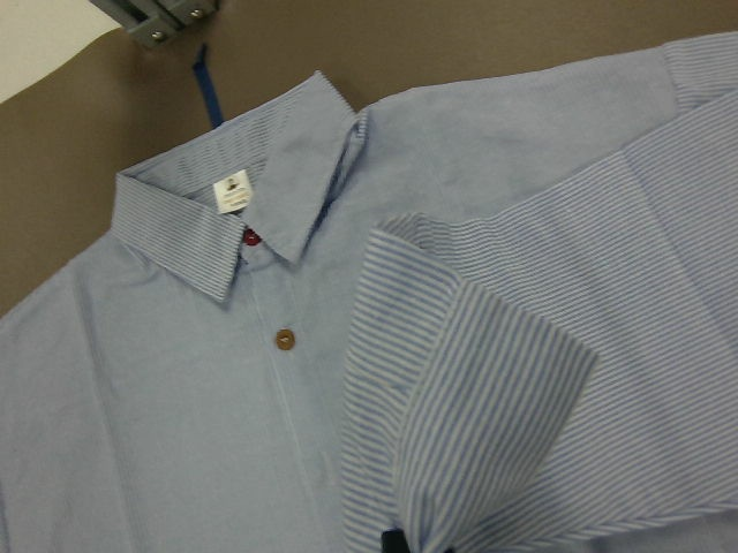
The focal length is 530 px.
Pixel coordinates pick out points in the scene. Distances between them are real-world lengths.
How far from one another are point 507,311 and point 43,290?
1.236 feet

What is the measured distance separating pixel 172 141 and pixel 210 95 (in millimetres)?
43

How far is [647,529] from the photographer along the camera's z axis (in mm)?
256

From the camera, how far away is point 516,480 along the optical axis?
0.154 metres

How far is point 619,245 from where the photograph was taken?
0.881 feet

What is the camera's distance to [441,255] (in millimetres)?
302

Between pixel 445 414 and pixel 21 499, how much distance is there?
38.1 centimetres

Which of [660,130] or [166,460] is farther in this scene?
[166,460]

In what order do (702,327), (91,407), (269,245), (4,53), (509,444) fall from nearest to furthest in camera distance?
(509,444) → (702,327) → (269,245) → (91,407) → (4,53)

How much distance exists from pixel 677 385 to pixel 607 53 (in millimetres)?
182

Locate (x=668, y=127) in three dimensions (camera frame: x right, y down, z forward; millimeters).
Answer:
(158, -78, 282)

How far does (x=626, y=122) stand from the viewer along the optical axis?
290 millimetres

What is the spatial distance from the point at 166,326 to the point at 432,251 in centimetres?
19.0

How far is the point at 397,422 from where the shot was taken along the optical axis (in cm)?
15.6

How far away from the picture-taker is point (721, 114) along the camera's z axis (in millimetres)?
276

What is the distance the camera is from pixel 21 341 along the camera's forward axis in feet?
1.308

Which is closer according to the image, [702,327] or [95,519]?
[702,327]

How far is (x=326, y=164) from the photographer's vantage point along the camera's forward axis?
12.92 inches

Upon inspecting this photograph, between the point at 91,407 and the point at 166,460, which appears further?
the point at 91,407

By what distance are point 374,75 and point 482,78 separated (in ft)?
0.226

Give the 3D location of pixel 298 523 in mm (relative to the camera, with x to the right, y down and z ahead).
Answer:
(-43, 147, 314)

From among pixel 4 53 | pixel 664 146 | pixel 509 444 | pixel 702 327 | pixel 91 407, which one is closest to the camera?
pixel 509 444

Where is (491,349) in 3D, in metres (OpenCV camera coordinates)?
(0.034, 0.021, 0.148)
